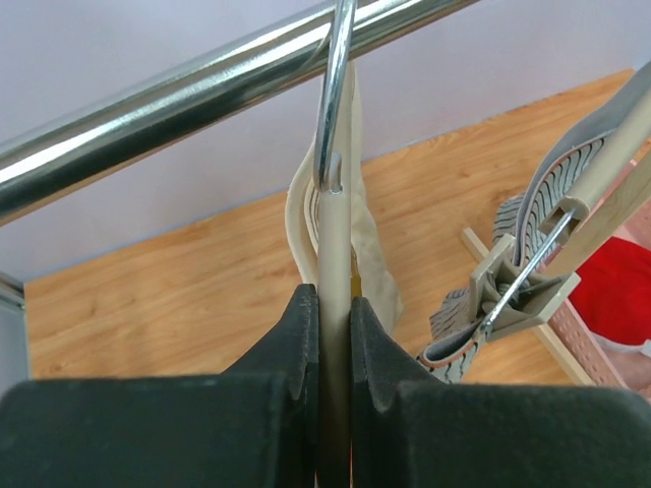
The distance from the camera to the surface at (123, 354) is 621 mm.
The distance from the camera to the surface at (53, 218) is 594 mm.
The distance from the camera to the surface at (10, 248) is 615 mm.
The distance from the camera to the surface at (648, 175) is 316 mm.
